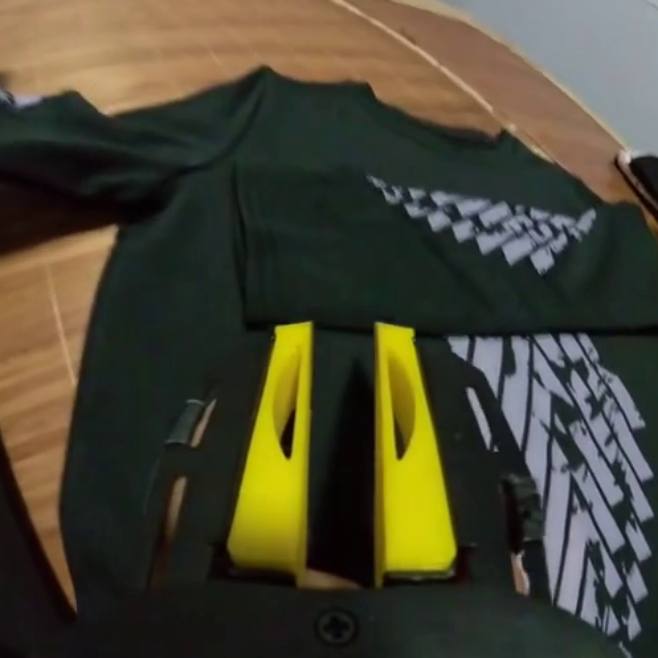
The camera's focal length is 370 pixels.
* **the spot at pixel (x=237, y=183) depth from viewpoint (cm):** 27.4
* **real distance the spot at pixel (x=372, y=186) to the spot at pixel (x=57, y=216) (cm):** 26.1
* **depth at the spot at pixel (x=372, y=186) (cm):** 32.4
